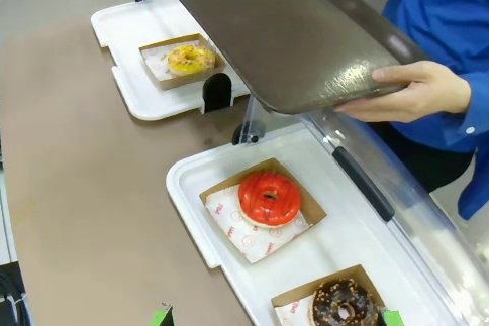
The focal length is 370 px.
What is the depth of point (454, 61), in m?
0.54
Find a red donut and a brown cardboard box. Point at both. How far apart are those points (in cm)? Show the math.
Red donut: pixel (269, 197), depth ≈ 52.9 cm
Brown cardboard box: pixel (168, 81), depth ≈ 63.7 cm
Offset in the image plane ≈ 29.5 cm
Depth offset = 63.7 - 52.9 = 10.8 cm
Distance = sqrt(offset in the image plane^2 + depth offset^2) = sqrt(29.5^2 + 10.8^2) = 31.4 cm
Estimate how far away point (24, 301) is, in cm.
53.7
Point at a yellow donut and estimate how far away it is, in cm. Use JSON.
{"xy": [188, 59], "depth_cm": 67.5}
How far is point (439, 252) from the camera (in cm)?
52.2
